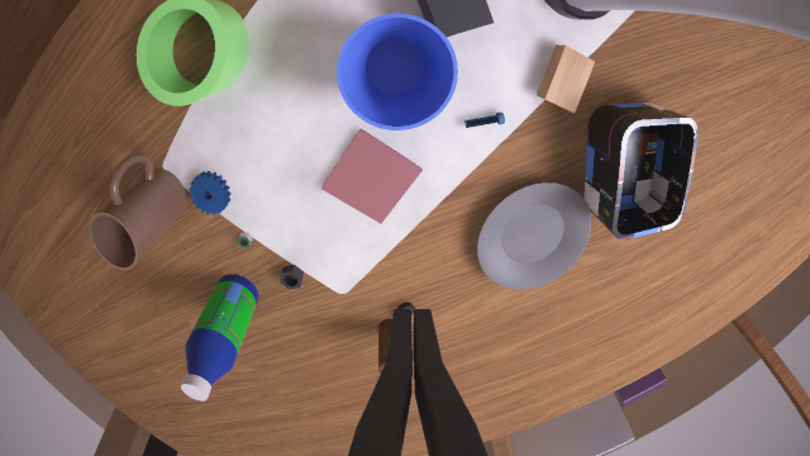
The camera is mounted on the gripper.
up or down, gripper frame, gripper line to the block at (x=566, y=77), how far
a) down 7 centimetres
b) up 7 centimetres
b) up 7 centimetres
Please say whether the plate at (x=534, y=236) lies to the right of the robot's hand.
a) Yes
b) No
a) Yes
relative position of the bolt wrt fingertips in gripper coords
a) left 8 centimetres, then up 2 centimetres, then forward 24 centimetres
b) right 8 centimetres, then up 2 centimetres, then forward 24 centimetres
b) right 8 centimetres, then up 2 centimetres, then forward 24 centimetres
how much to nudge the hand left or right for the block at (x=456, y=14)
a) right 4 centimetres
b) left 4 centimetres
a) right 4 centimetres
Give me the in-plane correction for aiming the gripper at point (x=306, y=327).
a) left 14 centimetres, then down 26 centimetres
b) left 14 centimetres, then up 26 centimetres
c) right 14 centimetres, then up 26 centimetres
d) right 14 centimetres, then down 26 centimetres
a) left 14 centimetres, then down 26 centimetres
